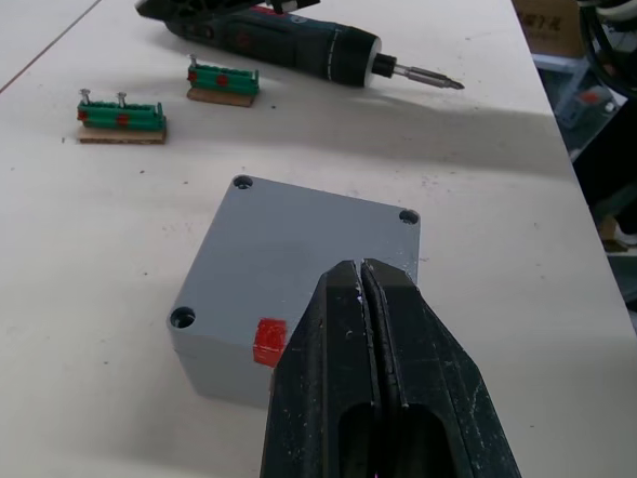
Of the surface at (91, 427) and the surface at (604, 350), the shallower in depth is the surface at (91, 427).
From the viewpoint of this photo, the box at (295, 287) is 0.142 metres away.
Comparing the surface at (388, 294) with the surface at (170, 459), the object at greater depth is the surface at (170, 459).
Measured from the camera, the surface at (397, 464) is 0.062 metres away.
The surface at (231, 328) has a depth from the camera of 0.132 metres.
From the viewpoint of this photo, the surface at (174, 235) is 0.220 metres away.
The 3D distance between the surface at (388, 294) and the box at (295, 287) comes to 0.070 metres.
